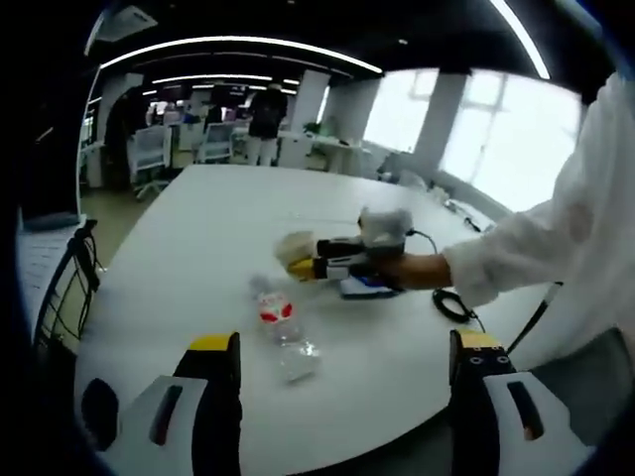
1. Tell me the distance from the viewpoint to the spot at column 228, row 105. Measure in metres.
2.36 meters
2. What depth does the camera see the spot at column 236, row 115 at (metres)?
2.69 meters
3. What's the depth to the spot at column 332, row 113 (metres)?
5.24 meters
